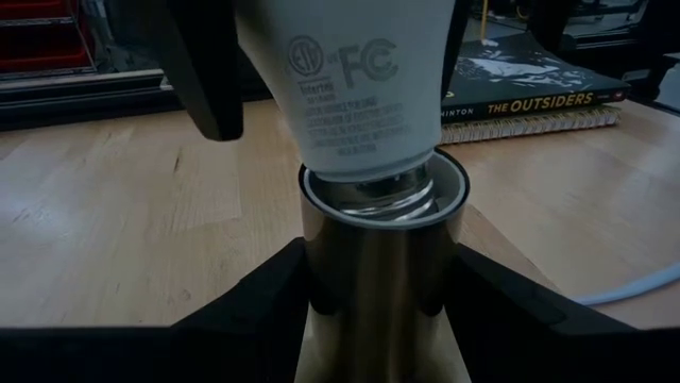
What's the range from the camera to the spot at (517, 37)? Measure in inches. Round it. Relative to the camera, the spot at (517, 37) sits at a depth of 16 inches.
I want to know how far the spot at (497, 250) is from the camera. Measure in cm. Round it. The range from the camera to the spot at (497, 250) is 17 centimeters.
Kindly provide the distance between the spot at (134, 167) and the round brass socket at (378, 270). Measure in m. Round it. Between the spot at (134, 167) and the round brass socket at (378, 270), the distance is 0.24 meters.
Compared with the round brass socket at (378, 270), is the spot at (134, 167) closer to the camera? No.
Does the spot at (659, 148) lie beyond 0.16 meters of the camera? Yes.
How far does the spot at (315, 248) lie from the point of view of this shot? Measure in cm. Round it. From where the picture was taken, the spot at (315, 248) is about 8 centimeters away.
